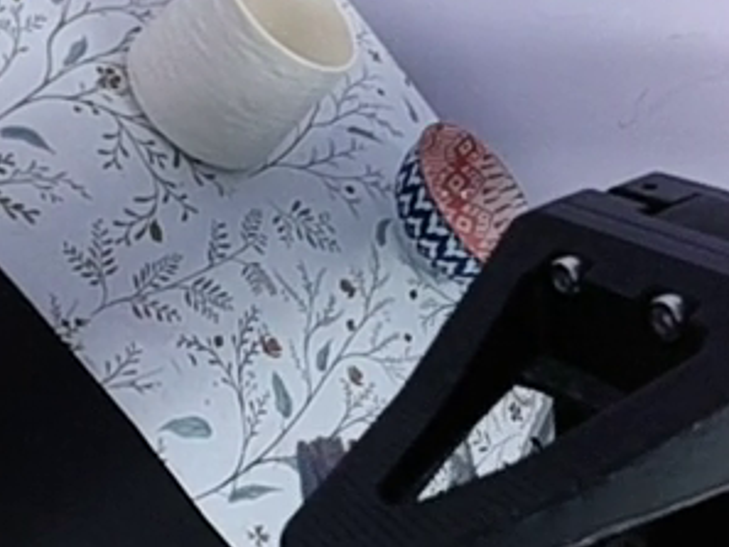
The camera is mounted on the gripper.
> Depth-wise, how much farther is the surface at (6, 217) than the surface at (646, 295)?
21.6 centimetres
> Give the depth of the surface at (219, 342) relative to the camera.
38.9 centimetres
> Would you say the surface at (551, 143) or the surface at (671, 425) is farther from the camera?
the surface at (551, 143)
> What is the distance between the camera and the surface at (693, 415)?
9.8 centimetres
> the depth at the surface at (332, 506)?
11.1 centimetres
